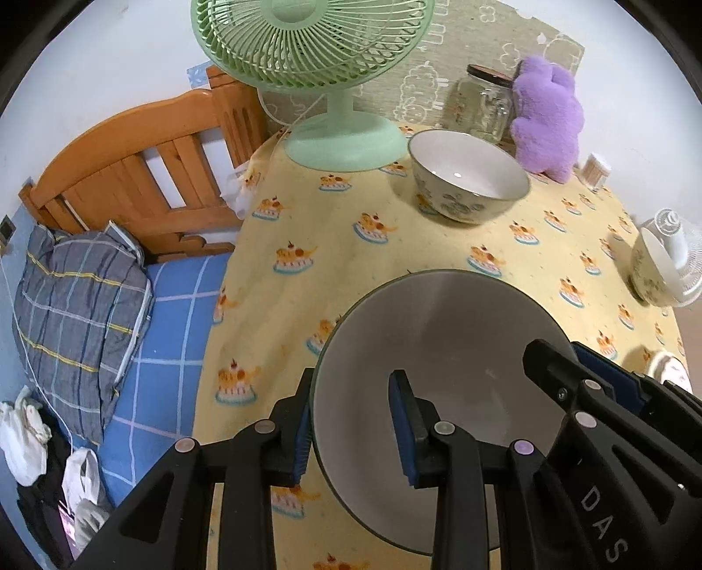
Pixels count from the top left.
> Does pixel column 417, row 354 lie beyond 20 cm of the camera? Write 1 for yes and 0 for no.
0
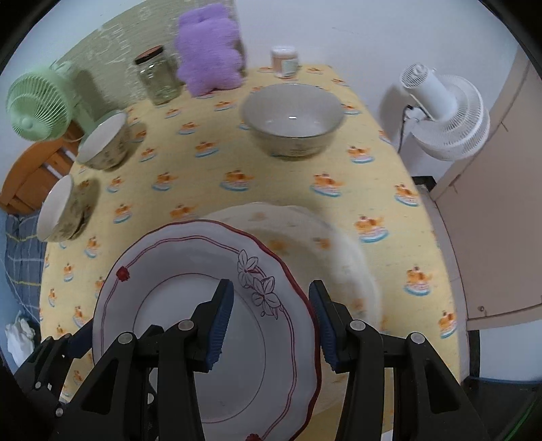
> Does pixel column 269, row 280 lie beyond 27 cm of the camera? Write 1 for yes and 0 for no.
0
